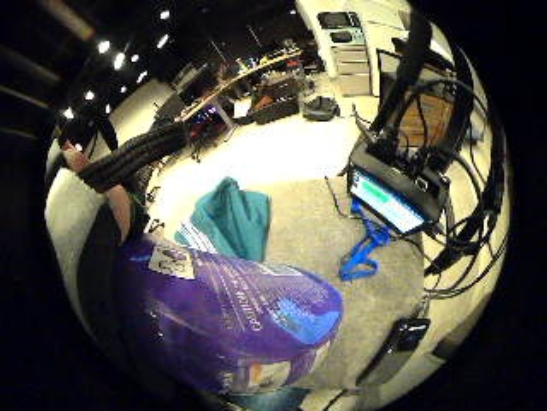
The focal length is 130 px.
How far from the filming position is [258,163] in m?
1.33

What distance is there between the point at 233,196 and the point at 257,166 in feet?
3.59

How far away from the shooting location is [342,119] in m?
1.14

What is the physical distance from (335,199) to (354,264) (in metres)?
0.12

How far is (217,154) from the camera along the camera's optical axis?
6.050 feet

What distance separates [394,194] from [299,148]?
3.829 ft

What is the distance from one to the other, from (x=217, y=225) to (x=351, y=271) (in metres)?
0.24

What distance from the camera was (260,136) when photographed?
1.55 meters

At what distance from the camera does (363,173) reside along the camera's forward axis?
0.14m

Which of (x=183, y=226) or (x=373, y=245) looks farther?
(x=183, y=226)

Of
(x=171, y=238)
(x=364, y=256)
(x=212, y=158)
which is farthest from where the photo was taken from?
(x=212, y=158)

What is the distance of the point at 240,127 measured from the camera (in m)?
1.93

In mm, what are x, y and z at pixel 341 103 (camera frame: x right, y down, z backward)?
(800, -1198, -1289)

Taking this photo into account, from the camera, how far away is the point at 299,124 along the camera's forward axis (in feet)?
4.43

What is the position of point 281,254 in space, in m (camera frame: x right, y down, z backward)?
(0.006, 0.106, -0.232)

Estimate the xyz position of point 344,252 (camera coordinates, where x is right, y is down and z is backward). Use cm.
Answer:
(11.1, 9.0, -19.0)

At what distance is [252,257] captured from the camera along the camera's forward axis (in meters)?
0.23

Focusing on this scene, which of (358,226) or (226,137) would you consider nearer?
(358,226)

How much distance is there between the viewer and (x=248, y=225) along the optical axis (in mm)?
248

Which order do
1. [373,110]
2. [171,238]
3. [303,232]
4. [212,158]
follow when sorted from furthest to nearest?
[212,158]
[373,110]
[171,238]
[303,232]

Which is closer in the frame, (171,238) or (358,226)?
(358,226)

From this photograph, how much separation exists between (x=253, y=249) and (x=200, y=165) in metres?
2.28

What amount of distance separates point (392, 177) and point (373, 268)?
5.59 inches
